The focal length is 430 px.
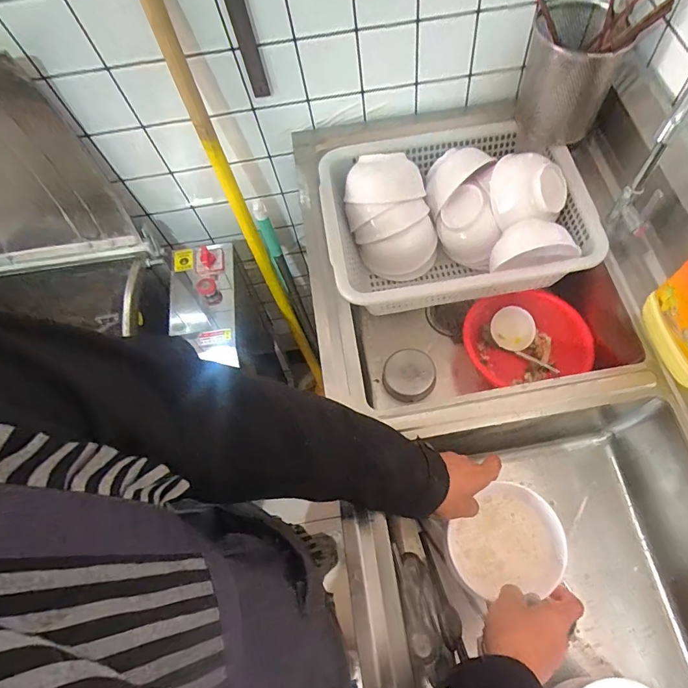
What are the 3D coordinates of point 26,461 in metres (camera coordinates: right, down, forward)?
(-0.136, 0.052, 0.198)

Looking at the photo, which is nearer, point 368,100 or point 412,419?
point 412,419

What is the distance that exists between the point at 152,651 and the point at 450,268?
756 millimetres

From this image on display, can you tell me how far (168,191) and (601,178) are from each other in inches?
35.73

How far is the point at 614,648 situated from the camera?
57.4 centimetres

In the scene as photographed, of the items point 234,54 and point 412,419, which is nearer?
point 412,419

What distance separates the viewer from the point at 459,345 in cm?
85.7

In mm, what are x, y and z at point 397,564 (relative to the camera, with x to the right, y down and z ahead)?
(89, 355, 658)

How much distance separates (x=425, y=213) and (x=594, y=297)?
13.09 inches

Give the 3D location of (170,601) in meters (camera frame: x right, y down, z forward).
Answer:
(-0.097, 0.147, 0.245)

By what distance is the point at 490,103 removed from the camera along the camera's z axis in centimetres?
84.9

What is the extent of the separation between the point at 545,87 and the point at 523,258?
1.049 feet

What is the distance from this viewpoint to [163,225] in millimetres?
1083

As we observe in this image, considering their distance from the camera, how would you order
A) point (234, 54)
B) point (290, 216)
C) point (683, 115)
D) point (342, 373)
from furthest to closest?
point (290, 216)
point (234, 54)
point (342, 373)
point (683, 115)

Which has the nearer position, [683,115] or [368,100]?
[683,115]

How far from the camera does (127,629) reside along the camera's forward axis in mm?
210

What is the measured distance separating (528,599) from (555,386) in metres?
0.276

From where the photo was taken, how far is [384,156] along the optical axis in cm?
78.1

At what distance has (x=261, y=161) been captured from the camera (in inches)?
37.83

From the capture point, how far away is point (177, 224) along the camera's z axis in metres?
1.083

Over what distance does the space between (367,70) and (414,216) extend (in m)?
0.284

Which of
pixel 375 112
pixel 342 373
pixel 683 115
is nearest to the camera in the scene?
pixel 683 115

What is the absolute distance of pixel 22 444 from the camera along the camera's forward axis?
19.8 cm
